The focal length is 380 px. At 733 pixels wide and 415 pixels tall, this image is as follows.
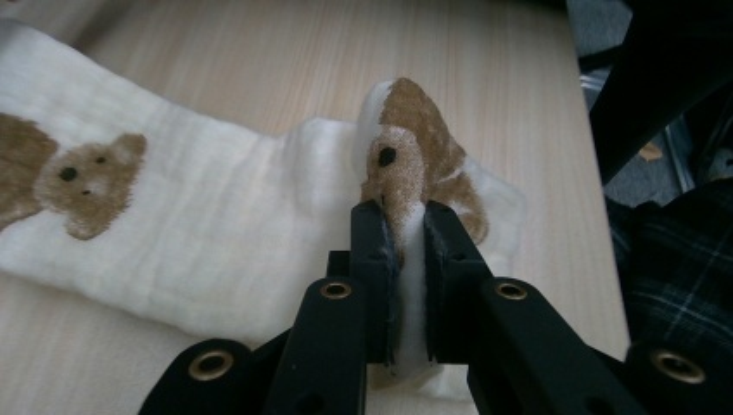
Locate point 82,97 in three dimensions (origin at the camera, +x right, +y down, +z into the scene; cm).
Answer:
(-10.6, -4.1, 13.8)

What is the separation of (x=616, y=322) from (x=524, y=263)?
0.043 m

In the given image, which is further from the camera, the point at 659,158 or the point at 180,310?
the point at 659,158

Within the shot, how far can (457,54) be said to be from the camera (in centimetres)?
20.3

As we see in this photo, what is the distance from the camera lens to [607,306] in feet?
0.501

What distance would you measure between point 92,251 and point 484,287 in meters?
0.106

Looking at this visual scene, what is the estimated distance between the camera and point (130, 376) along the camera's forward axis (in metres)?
0.116

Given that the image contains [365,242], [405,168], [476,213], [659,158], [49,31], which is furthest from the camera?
[659,158]

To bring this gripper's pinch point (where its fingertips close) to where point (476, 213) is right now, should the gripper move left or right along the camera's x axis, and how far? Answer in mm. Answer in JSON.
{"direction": "right", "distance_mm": 31}

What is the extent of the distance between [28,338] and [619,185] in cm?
133.7

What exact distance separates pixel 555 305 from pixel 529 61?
0.136 meters

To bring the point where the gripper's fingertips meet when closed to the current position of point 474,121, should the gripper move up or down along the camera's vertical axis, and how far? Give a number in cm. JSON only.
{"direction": "up", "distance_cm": 5.0}

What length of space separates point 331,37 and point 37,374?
18.0cm

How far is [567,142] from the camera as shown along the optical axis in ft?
0.616

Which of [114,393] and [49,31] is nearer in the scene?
[114,393]

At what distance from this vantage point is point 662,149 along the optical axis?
1.209 meters

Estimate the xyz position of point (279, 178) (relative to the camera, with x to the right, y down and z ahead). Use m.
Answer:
(-0.033, -0.011, 0.140)

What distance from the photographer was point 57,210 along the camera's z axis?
0.357ft

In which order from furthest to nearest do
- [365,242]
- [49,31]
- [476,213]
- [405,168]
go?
[49,31], [476,213], [405,168], [365,242]

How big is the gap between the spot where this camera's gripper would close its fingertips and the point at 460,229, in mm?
26

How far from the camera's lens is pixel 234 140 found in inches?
5.99

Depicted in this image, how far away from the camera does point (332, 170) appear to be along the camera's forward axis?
0.456 feet

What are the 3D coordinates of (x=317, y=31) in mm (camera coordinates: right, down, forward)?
(-26, -91, 194)

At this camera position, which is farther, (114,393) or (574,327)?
(574,327)

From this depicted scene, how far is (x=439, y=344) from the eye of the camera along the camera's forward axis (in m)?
0.082

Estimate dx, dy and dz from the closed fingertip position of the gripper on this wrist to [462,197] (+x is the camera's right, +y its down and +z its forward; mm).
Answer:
(26, -11, 25)

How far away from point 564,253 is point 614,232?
11.5 centimetres
